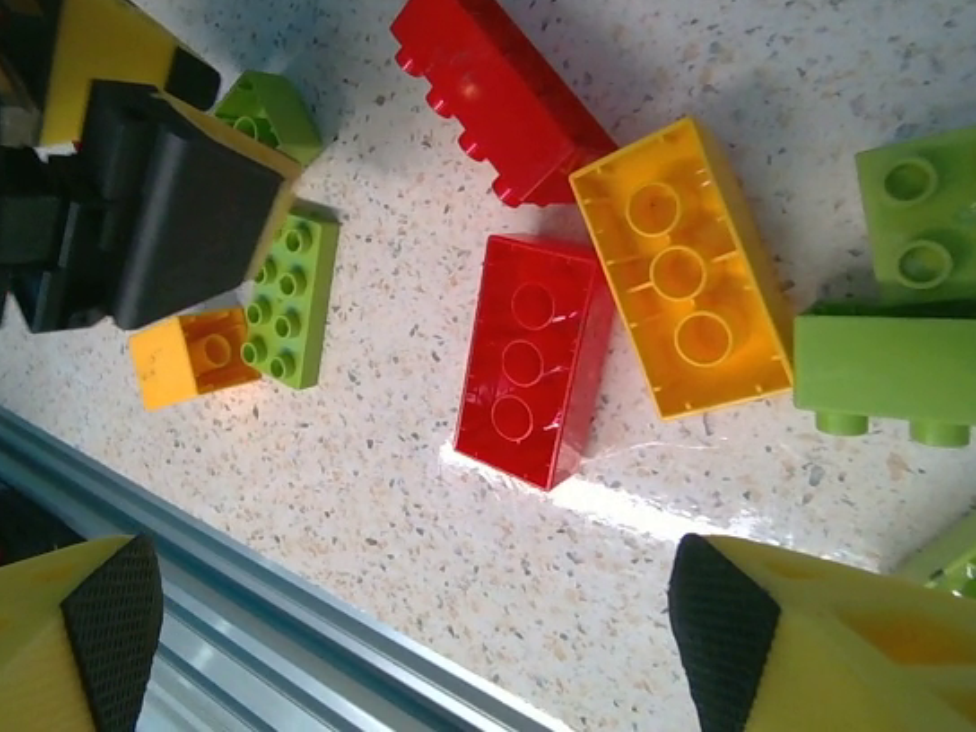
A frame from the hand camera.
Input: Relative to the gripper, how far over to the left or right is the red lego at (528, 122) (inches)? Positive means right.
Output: +1.1
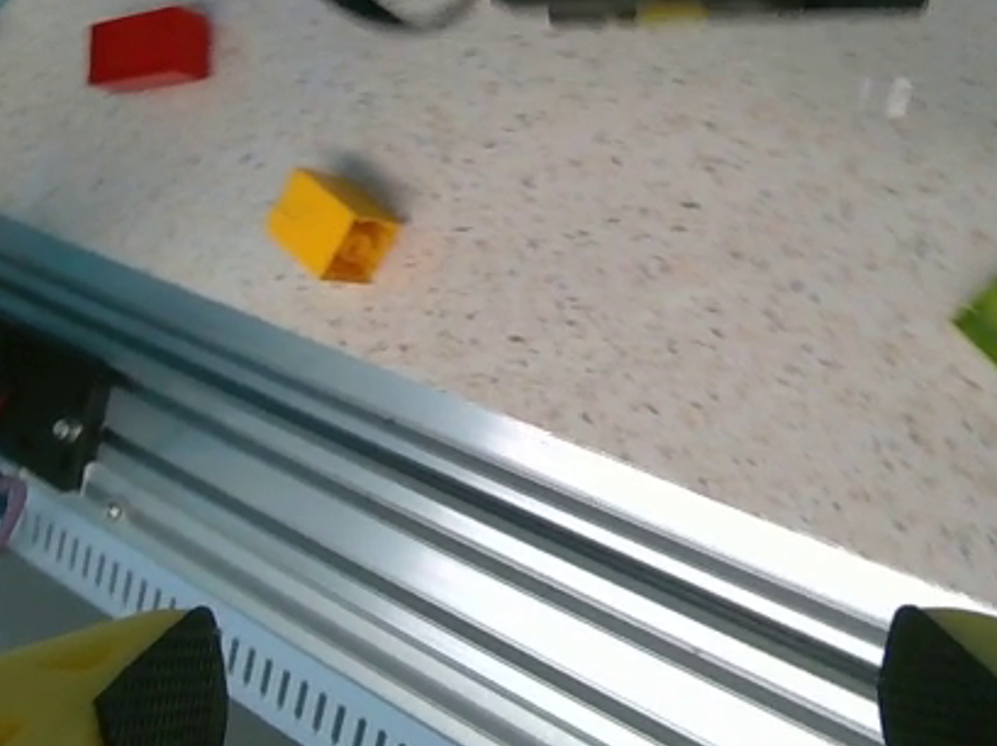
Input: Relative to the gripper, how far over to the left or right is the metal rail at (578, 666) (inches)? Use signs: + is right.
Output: +0.5
